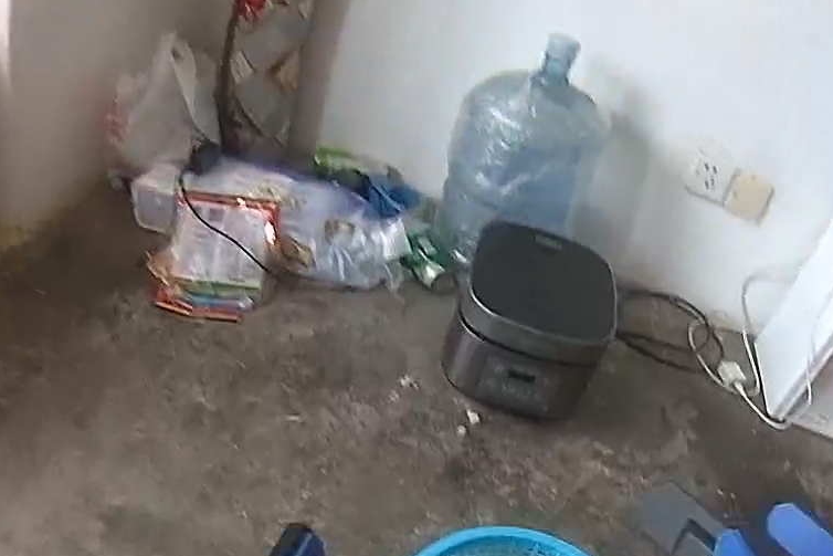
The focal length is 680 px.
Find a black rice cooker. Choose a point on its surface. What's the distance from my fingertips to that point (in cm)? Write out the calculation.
Where the fingertips would meet: at (510, 548), depth ≈ 13.1 cm
Black rice cooker: at (528, 324), depth ≈ 93.1 cm
Forward = object depth - fingertip depth = 93.1 - 13.1 = 80.0 cm
Right of the fingertips ≈ 2.3 cm
Down from the fingertips ≈ -9.8 cm
Straight-line distance = √(forward² + right² + down²) = √(80.0² + 2.3² + (-9.8)²) = 80.6 cm
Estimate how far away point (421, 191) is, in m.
1.434
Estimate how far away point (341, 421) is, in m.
0.951
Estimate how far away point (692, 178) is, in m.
1.291
